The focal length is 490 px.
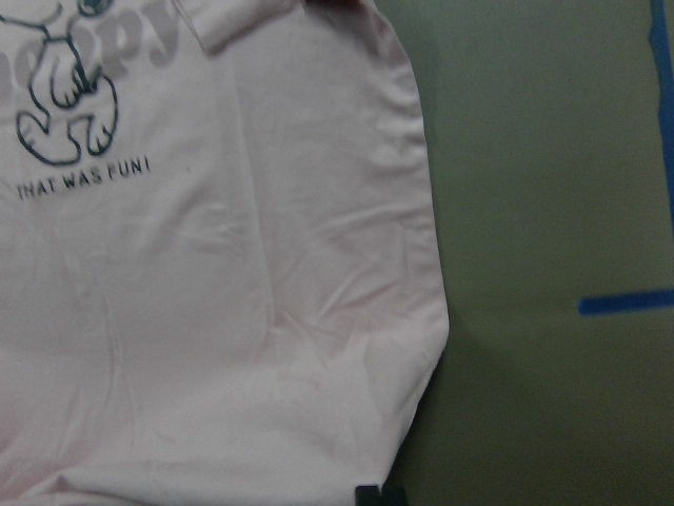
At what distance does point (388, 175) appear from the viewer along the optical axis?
29.8 centimetres

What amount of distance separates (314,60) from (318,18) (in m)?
0.03

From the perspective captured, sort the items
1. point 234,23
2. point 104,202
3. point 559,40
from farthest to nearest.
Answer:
point 104,202 → point 234,23 → point 559,40

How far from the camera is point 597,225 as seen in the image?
276mm

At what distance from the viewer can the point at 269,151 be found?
31.4 cm

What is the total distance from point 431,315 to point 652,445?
0.469 feet

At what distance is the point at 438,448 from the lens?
30.1 cm

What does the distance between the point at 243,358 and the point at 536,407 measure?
0.18m

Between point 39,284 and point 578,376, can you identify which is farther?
point 39,284

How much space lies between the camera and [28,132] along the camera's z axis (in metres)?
0.35

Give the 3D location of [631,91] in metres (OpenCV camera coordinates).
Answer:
(0.162, -0.089, 0.269)

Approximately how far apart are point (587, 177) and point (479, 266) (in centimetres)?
7.7

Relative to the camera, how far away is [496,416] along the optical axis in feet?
0.96

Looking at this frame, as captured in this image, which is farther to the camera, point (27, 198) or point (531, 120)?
point (27, 198)

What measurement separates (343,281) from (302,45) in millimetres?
150

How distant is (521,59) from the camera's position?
28.0cm

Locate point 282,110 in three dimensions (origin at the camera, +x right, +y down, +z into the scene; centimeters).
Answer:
(-3.5, -9.0, 31.0)

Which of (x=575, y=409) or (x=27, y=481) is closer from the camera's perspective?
(x=575, y=409)

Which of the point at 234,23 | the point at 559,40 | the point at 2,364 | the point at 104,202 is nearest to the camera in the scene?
the point at 559,40

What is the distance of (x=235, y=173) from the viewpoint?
31.9cm

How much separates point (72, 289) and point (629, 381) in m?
0.37

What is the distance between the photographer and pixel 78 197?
0.34 meters

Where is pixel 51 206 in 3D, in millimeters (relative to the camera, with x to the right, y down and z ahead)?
(-206, -32, 348)
